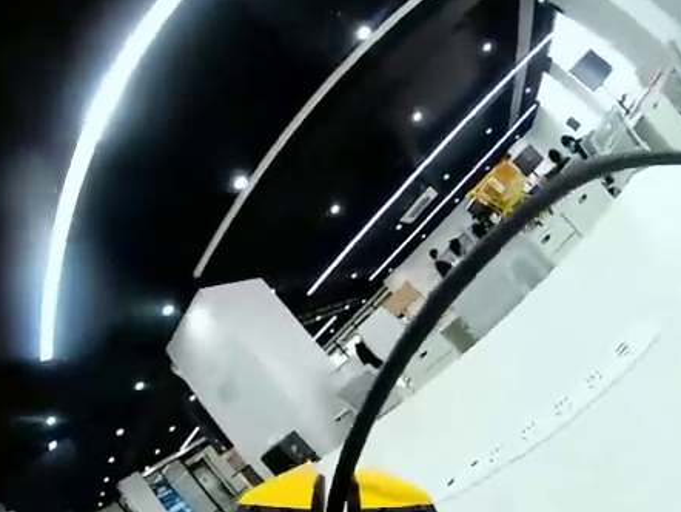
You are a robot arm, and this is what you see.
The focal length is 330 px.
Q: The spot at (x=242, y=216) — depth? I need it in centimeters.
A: 326.1 cm.
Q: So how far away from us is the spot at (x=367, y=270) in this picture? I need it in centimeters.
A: 485.7 cm.
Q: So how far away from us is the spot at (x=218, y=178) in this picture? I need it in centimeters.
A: 274.9 cm.
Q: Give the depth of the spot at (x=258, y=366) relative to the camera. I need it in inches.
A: 108.5 in.
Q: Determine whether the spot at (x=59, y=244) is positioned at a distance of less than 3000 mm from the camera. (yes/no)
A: Yes.
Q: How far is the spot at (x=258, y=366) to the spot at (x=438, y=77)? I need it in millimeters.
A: 4059 mm.
